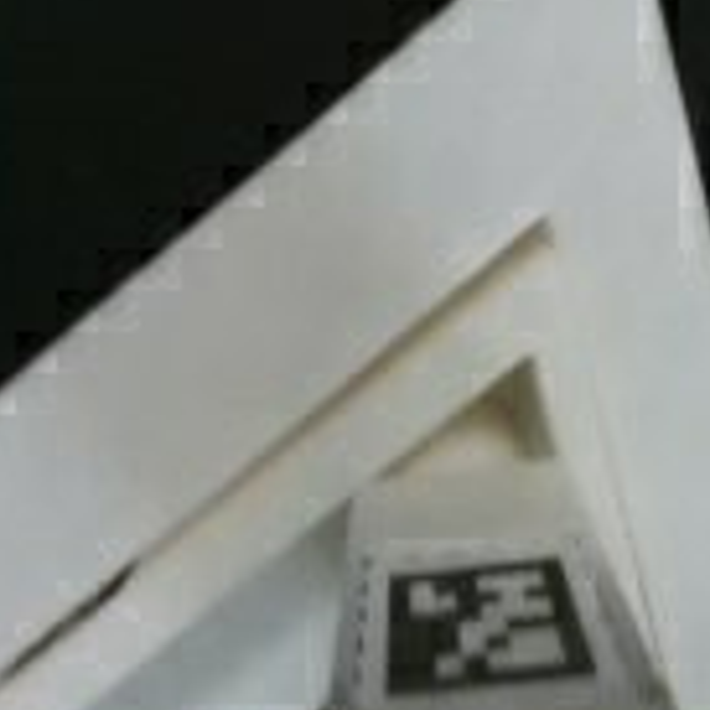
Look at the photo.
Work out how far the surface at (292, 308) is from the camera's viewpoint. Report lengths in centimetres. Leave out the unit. 11.7
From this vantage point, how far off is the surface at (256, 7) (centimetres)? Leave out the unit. 14.0
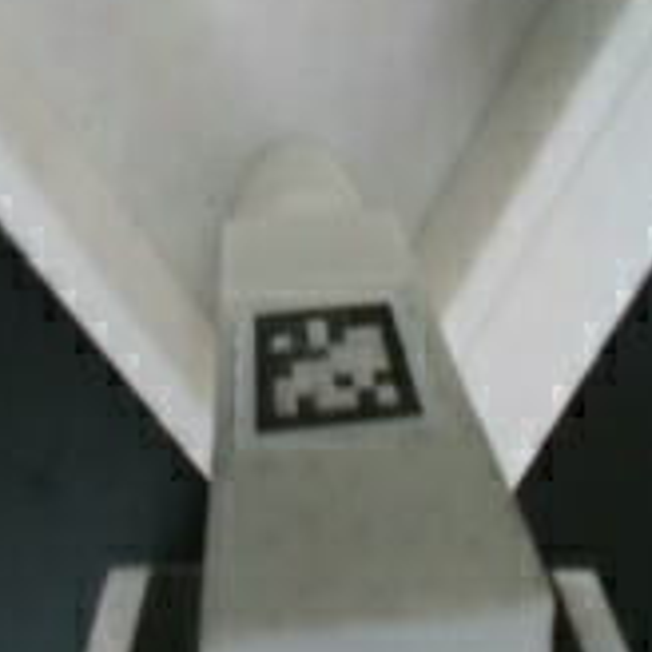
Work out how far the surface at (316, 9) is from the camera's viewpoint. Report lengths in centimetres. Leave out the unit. 13.3
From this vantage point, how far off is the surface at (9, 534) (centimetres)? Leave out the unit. 15.4
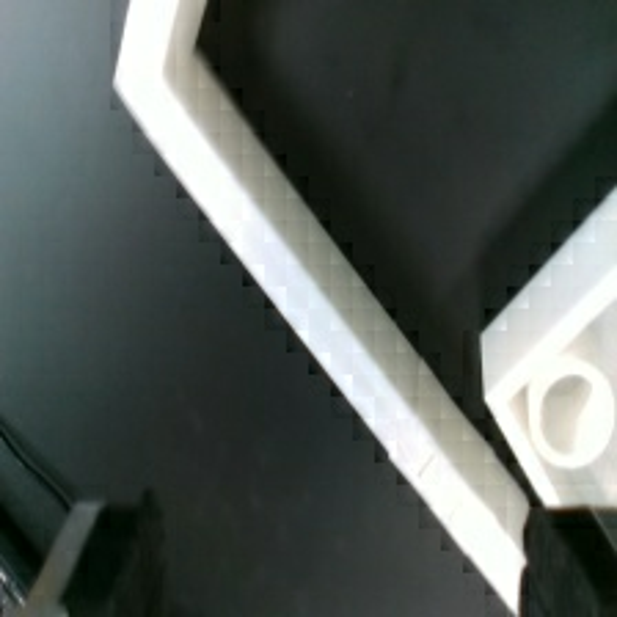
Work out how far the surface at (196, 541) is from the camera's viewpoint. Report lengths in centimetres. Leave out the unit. 34.5
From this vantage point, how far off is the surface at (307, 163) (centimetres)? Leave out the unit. 22.7
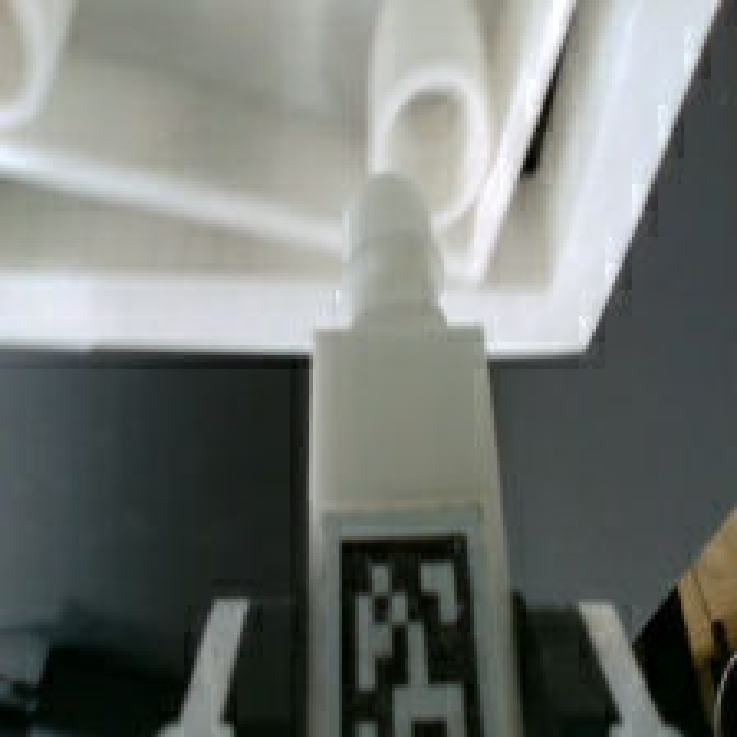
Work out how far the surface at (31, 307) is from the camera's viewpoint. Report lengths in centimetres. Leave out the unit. 16.9
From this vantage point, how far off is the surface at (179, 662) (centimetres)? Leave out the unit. 40.1
